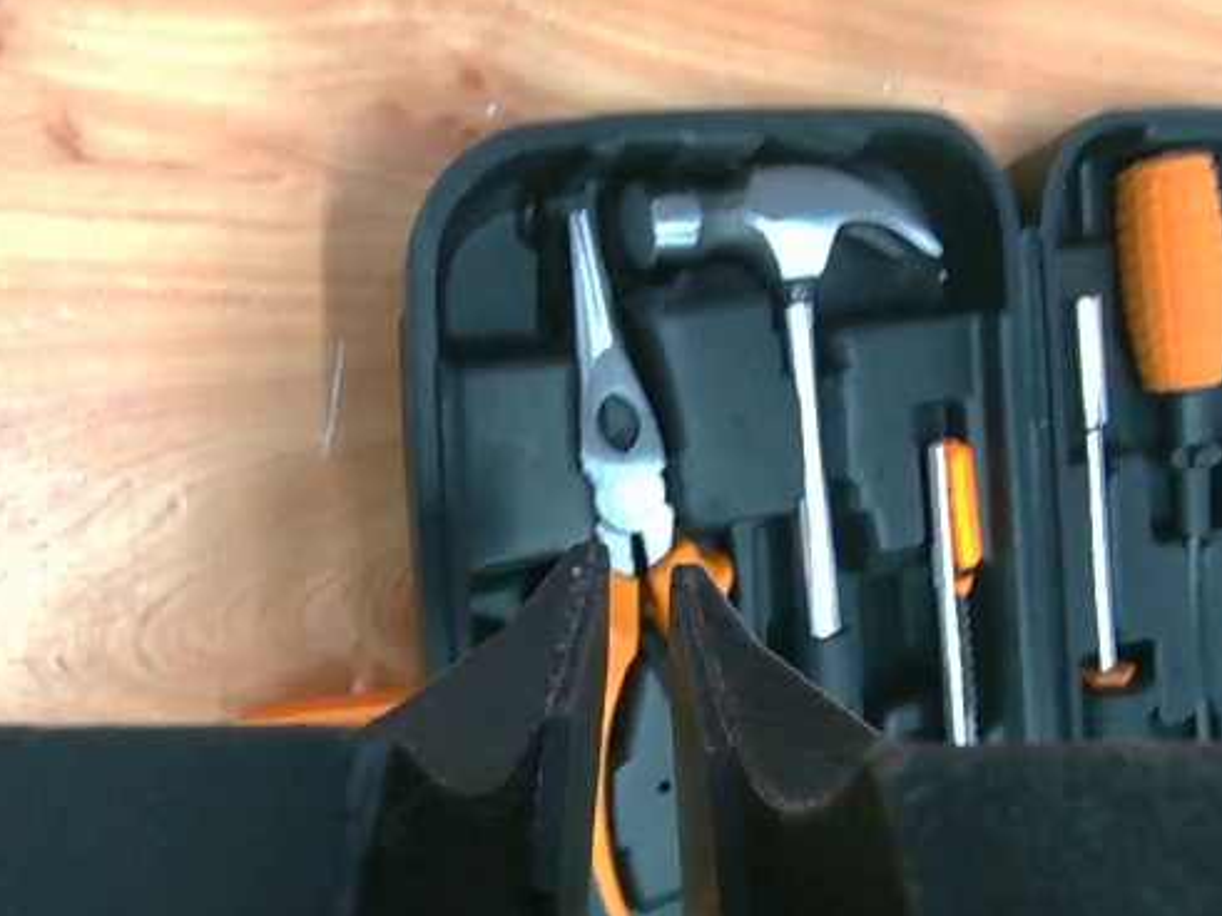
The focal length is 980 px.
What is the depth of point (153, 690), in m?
0.189
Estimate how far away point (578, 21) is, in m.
0.215
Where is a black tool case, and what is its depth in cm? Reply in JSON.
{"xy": [959, 347], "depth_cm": 22.8}
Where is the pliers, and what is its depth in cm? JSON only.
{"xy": [620, 441], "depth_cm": 20.4}
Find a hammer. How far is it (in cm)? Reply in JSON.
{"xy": [782, 222], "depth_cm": 21.0}
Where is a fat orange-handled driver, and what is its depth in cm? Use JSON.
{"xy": [1168, 197], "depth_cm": 25.5}
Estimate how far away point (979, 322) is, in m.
0.228
